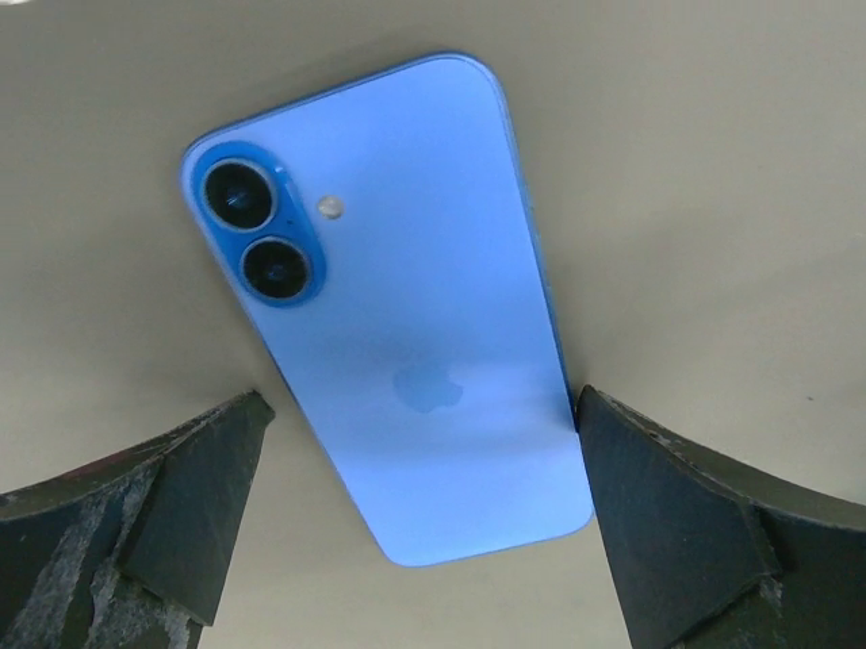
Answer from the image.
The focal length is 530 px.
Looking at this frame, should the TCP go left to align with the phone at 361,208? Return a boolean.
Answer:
True
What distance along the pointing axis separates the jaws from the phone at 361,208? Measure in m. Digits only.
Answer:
0.015
